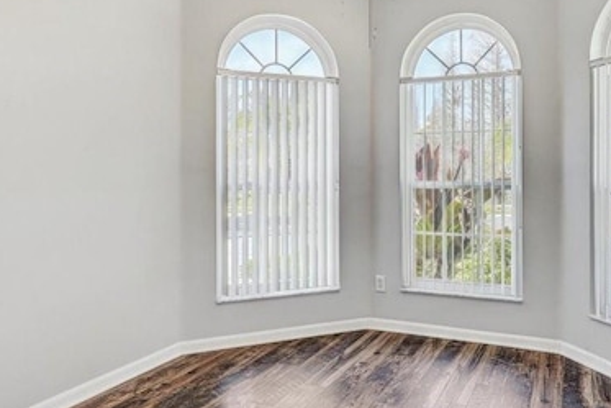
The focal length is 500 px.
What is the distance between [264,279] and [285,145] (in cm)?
101

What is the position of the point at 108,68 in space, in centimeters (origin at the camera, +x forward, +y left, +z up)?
(310, 114, 81)

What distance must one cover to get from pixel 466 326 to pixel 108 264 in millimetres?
2467

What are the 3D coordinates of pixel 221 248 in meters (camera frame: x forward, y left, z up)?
(3.74, 0.57, -0.31)

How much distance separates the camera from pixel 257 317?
3.85m

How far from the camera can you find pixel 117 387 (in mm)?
3224

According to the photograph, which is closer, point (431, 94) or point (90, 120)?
point (90, 120)

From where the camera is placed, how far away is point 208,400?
297 centimetres

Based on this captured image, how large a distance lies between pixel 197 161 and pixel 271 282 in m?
1.04

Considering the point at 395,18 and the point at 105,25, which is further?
the point at 395,18

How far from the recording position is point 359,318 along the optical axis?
13.3 feet

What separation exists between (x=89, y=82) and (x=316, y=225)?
1824 millimetres

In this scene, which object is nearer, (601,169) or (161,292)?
(601,169)

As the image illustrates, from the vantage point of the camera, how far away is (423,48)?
12.3 ft

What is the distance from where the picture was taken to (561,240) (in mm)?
3310

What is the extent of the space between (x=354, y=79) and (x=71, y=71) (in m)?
1.96

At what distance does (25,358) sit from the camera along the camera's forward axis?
2.78m

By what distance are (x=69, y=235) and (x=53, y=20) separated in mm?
1143

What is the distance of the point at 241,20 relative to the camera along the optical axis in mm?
3662

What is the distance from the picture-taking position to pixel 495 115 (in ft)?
11.5

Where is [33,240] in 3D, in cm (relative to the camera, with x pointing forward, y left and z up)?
(277, 135, -17)
